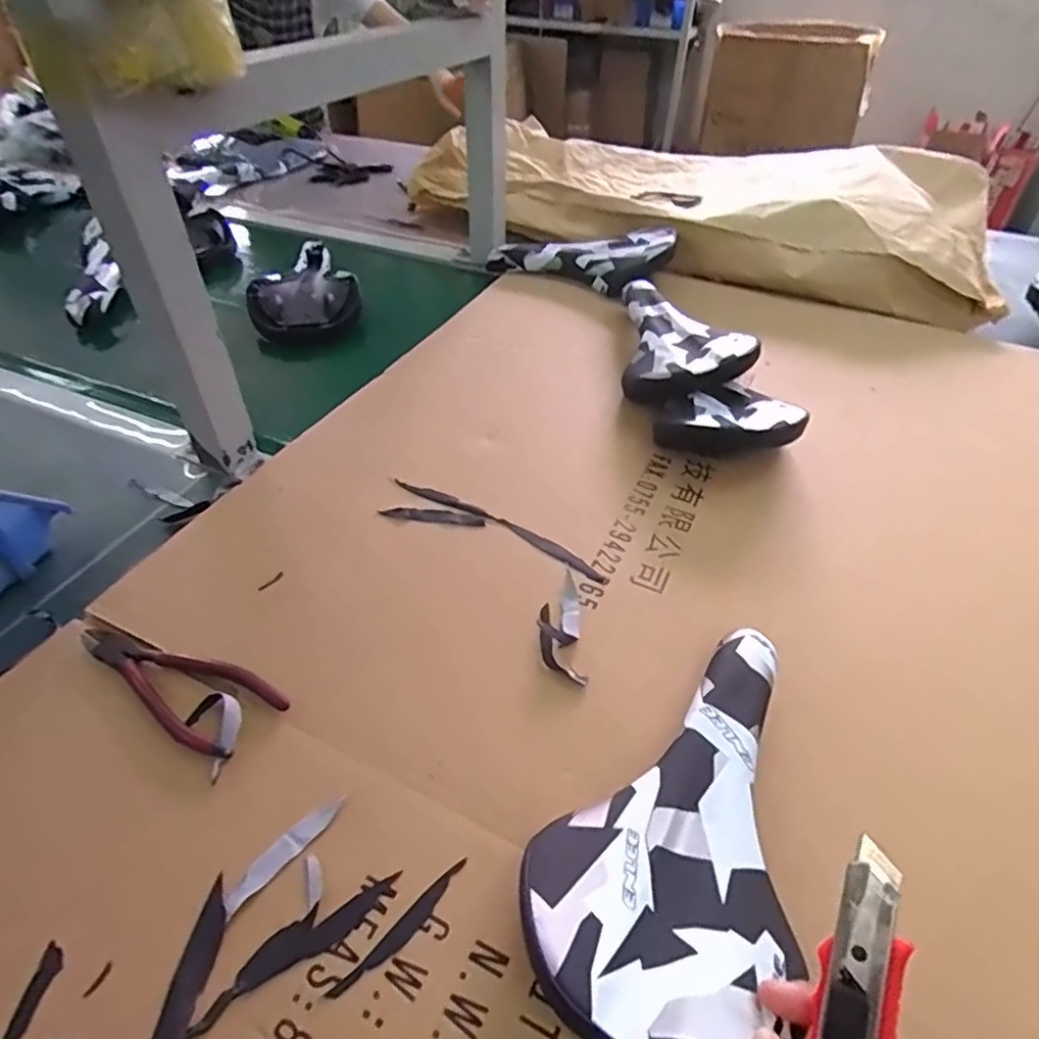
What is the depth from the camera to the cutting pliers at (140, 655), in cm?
43.0
